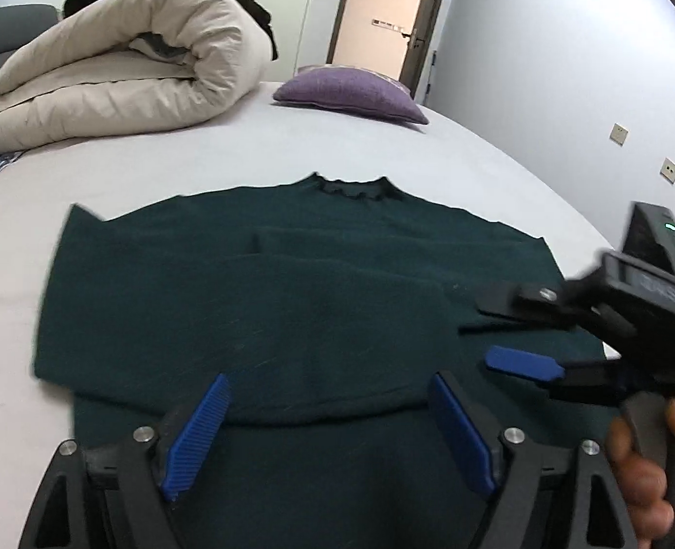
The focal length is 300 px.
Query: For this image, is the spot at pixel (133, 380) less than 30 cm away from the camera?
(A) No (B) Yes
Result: (B) Yes
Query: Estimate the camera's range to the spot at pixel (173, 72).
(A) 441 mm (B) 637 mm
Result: (A) 441 mm
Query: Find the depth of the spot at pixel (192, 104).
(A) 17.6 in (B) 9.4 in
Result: (A) 17.6 in
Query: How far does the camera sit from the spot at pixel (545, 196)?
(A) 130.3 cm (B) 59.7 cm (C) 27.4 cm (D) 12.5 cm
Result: (B) 59.7 cm
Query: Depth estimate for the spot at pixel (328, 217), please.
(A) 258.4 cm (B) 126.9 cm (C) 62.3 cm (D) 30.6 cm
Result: (D) 30.6 cm
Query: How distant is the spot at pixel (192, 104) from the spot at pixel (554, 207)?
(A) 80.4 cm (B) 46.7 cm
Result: (A) 80.4 cm
